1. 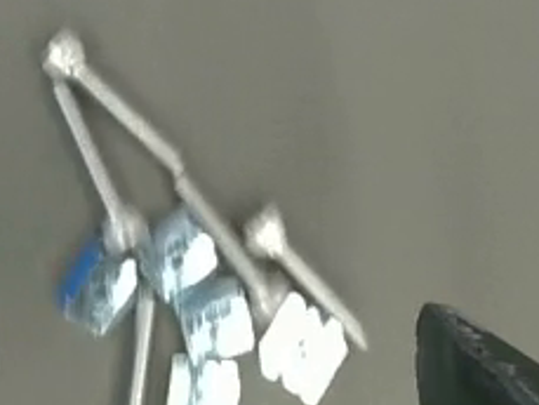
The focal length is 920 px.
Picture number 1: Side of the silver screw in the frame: left.
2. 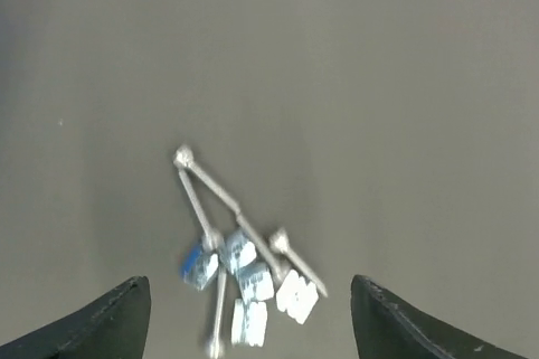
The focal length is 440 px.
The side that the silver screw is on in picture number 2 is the left.
